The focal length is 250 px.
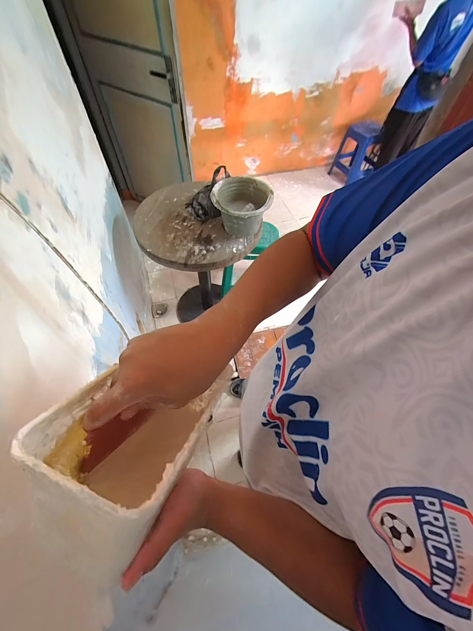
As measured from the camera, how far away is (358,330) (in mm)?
221

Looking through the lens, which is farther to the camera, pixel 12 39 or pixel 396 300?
pixel 12 39

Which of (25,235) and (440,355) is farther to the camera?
(25,235)

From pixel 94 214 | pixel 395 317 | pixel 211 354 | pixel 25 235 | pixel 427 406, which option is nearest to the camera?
pixel 427 406

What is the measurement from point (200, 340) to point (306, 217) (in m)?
2.411

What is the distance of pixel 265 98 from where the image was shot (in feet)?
7.135

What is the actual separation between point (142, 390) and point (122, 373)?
0.072ft

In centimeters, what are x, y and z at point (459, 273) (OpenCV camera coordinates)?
(14.9, -2.8, 17.1)

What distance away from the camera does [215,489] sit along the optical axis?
0.314 metres

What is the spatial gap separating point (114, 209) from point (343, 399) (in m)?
1.557

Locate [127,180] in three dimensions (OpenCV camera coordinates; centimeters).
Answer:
(-102.2, -126.8, 238.8)

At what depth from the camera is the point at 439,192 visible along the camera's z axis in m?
0.203

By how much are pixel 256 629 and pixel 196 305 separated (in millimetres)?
1647

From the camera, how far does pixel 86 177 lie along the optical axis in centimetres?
105.0

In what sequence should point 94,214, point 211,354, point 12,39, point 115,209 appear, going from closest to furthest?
point 211,354 → point 12,39 → point 94,214 → point 115,209

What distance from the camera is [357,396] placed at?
23.0 cm

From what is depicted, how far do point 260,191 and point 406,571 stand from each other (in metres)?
1.192

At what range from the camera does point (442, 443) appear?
6.32 inches

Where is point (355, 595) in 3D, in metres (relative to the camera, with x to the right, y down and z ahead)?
(0.130, 0.307, 0.279)

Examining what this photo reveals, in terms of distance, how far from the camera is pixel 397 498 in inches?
6.91

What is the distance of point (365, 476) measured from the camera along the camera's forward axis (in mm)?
196

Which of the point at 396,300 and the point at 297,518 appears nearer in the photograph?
the point at 396,300

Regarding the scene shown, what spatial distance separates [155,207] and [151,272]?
77.9cm
